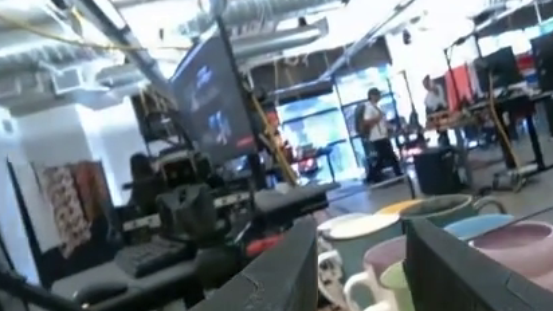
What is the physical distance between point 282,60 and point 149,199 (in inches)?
193.31

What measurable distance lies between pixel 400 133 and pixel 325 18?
1.67 metres

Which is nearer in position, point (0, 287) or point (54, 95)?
point (0, 287)

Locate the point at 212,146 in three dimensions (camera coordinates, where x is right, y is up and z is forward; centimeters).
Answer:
(-19.5, 2.8, 139.6)

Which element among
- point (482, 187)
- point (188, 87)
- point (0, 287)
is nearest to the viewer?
point (0, 287)

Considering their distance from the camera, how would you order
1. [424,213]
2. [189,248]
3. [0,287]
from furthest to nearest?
[189,248] → [0,287] → [424,213]

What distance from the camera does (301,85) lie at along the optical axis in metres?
5.30

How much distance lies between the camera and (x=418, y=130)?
4911 mm

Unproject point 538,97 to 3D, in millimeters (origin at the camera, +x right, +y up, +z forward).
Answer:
(2751, 616, 4244)

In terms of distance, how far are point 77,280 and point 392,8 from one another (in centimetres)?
473.4

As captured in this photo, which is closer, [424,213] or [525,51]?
[424,213]

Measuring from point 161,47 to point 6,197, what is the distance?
2236mm

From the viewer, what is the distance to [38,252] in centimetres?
497.4

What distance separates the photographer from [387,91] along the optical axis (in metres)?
5.06

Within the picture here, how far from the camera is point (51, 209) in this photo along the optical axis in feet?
16.47

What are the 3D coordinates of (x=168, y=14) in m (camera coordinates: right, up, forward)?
(-1.107, 1.477, 4.672)

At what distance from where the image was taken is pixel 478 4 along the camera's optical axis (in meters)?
4.72

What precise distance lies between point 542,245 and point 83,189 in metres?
5.32

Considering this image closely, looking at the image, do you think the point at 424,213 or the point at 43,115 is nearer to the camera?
the point at 424,213

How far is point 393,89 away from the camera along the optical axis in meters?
5.05

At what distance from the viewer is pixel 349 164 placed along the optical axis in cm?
508.6

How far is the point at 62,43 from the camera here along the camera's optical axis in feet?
15.02

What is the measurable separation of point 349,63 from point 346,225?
4846 millimetres
